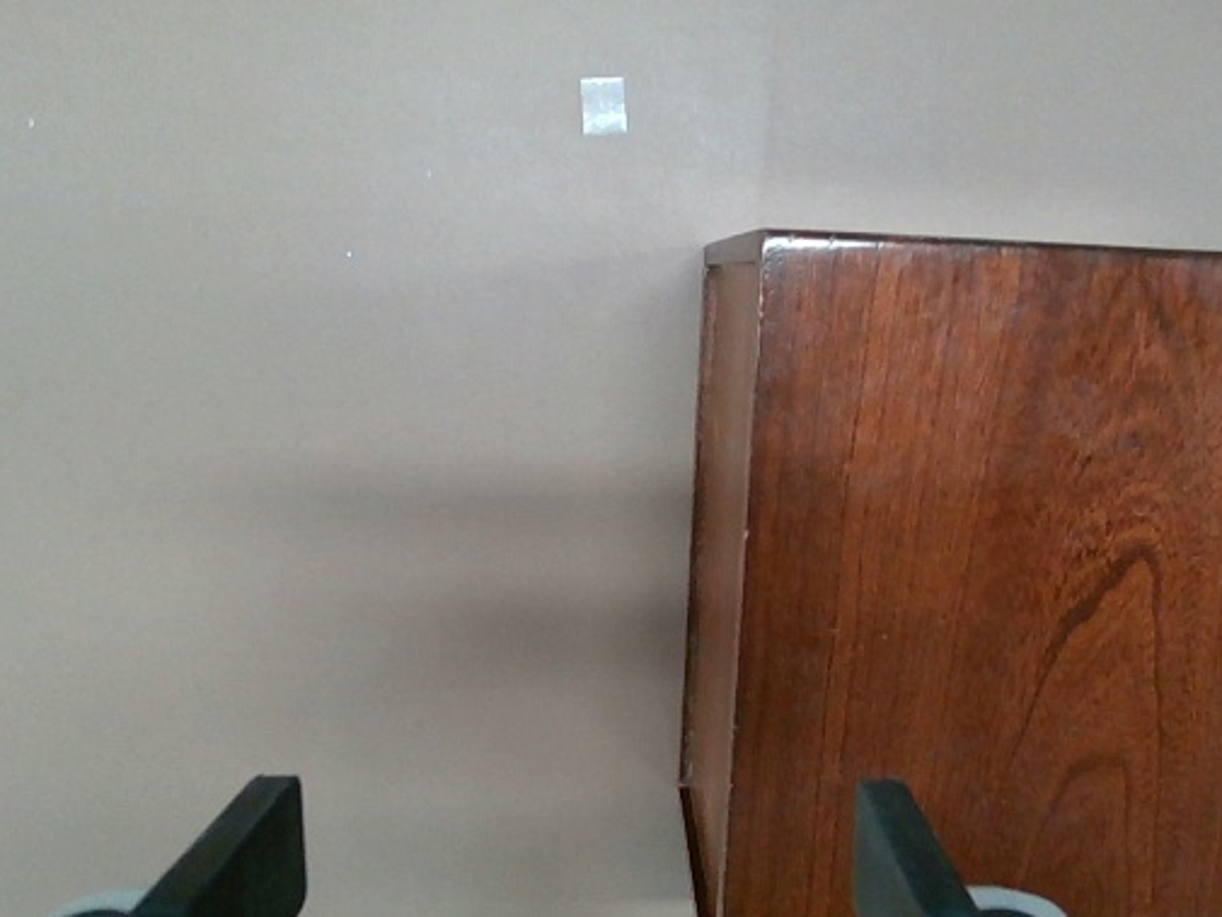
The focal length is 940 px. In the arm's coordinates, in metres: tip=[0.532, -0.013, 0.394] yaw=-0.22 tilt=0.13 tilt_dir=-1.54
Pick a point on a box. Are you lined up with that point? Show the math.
Box: at (1044, 589)
Spot straight below the gripper: (599, 420)
Offset right in the picture: about 0.174 m
Offset up in the picture: about -0.035 m
Picture right, in the arm's axes = (cos(yaw), sin(yaw)) = (cos(-0.22), sin(-0.22)) = (0.976, -0.218)
Picture up, in the arm's axes = (-sin(yaw), cos(yaw)) = (0.218, 0.976)
Move = offset right * picture right + offset up * picture up = 0.174 * (0.976, -0.218) + (-0.035) * (0.218, 0.976) = (0.162, -0.072) m
Goal = tip + move = (0.532, -0.013) + (0.162, -0.072) = (0.694, -0.085) m
Distance to move = sqrt(0.162^2 + (-0.072)^2) = 0.177 m
Lined up (within 0.02 m)? 0.177 >= 0.02, so no
